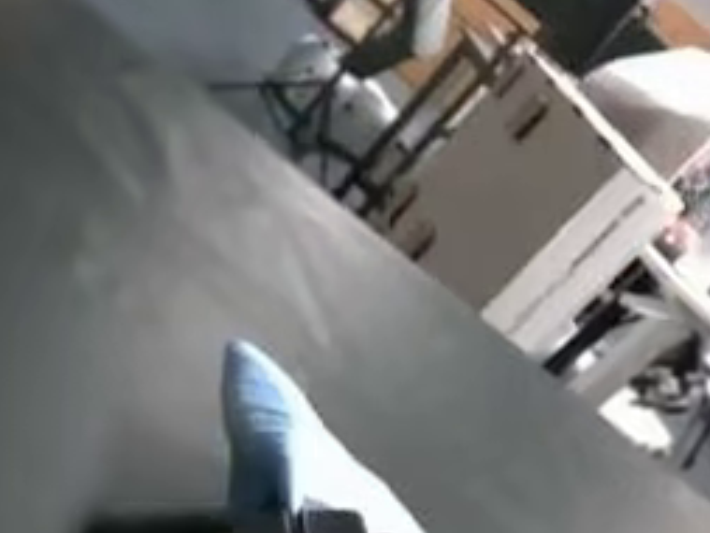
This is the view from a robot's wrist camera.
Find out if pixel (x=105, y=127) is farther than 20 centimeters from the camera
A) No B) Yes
B
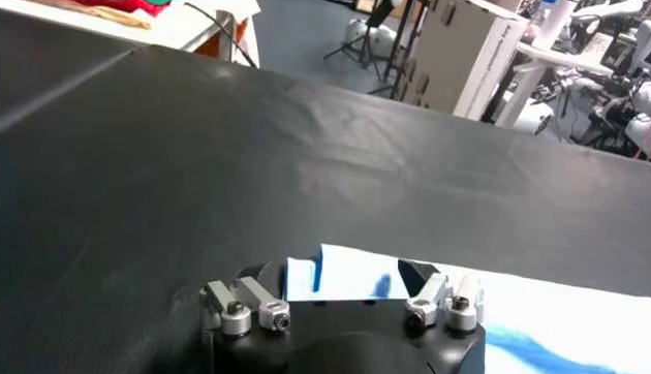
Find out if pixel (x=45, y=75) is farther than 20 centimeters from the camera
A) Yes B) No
A
